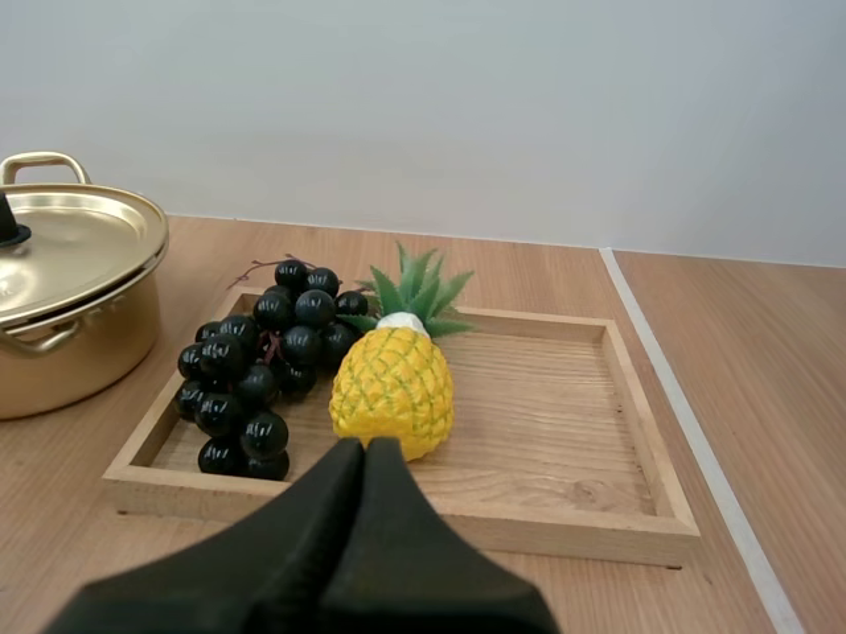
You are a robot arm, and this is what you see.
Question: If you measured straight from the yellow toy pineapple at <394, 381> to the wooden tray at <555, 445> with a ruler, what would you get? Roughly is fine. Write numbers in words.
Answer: Ten centimetres

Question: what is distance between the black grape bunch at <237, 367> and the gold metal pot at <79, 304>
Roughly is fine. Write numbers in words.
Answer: Nine centimetres

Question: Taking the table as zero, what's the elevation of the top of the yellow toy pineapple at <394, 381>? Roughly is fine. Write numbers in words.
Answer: Seven centimetres

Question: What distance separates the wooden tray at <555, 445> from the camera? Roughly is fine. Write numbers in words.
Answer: Twenty-seven centimetres

